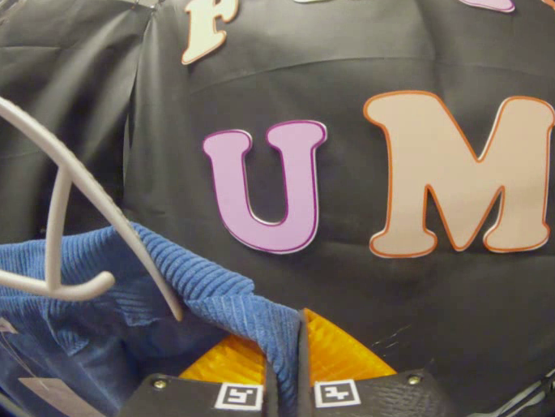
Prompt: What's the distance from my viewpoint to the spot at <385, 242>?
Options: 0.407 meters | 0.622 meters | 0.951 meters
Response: 0.407 meters

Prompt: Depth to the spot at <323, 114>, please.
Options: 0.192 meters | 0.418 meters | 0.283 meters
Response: 0.418 meters

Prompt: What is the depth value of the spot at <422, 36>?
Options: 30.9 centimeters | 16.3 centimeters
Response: 30.9 centimeters

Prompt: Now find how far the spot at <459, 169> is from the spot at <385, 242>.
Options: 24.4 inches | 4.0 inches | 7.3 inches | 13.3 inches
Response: 7.3 inches

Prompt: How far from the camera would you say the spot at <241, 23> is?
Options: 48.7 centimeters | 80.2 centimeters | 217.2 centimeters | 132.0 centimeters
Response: 48.7 centimeters

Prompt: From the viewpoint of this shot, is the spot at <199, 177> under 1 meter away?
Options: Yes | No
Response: Yes

